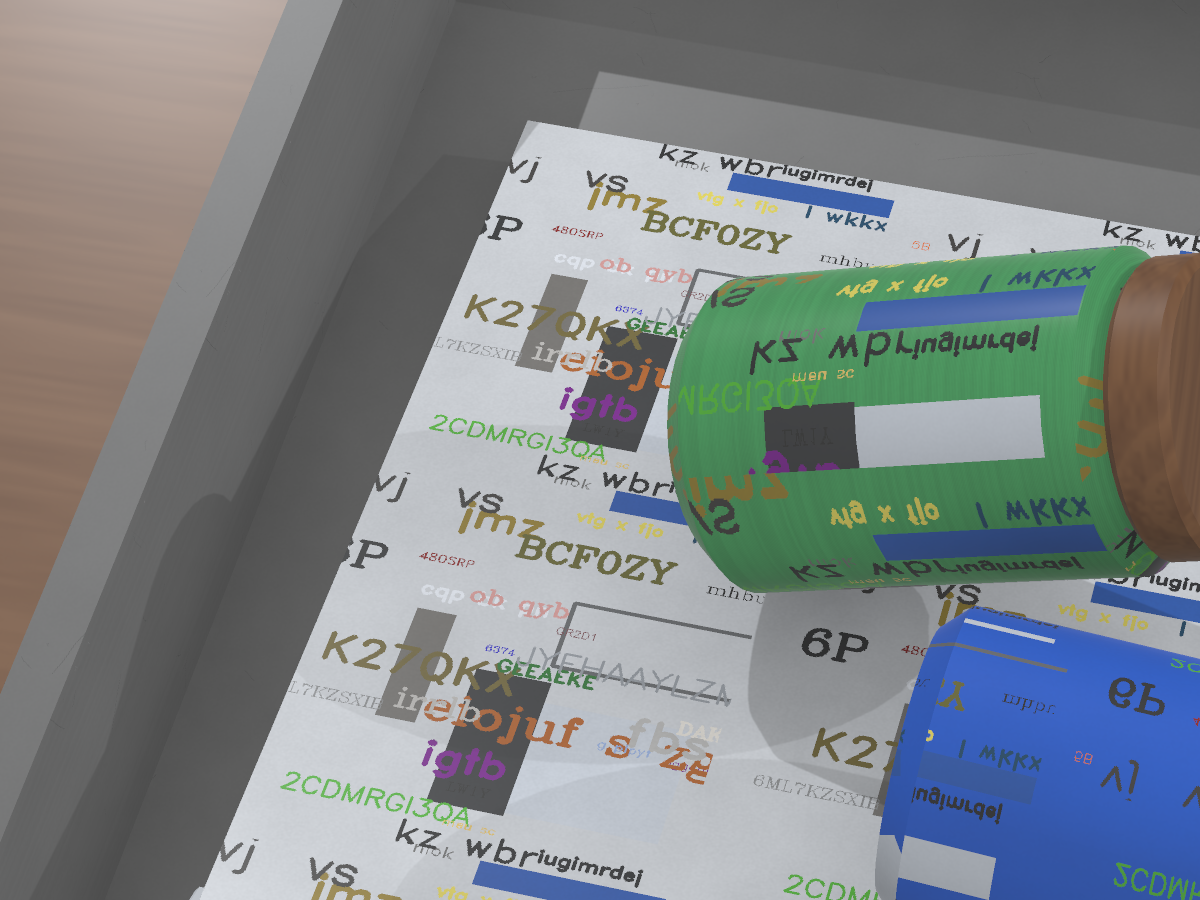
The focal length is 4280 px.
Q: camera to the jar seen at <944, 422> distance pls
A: 0.916 meters
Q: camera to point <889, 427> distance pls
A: 0.922 meters
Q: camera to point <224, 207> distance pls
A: 1.026 meters
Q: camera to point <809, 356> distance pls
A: 0.936 meters
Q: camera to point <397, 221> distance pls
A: 1.107 meters
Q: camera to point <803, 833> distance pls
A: 0.941 meters
